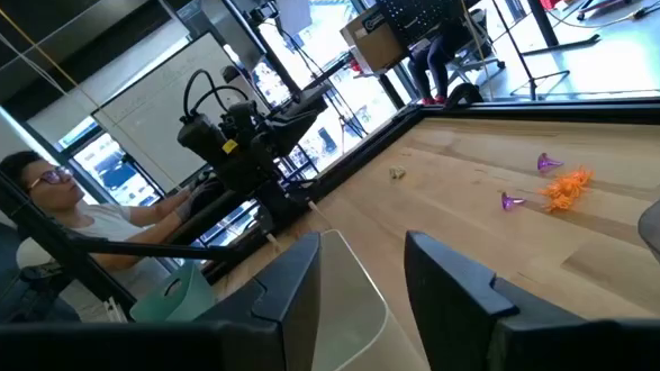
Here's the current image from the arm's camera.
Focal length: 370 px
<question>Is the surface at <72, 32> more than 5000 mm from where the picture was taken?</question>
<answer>no</answer>
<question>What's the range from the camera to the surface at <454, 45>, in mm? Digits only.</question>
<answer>2554</answer>
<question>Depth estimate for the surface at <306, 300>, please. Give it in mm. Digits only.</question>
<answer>77</answer>
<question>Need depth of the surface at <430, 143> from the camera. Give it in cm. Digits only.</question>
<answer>66.0</answer>
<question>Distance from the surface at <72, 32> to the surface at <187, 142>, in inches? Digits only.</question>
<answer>145.3</answer>
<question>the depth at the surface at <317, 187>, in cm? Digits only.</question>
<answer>79.2</answer>
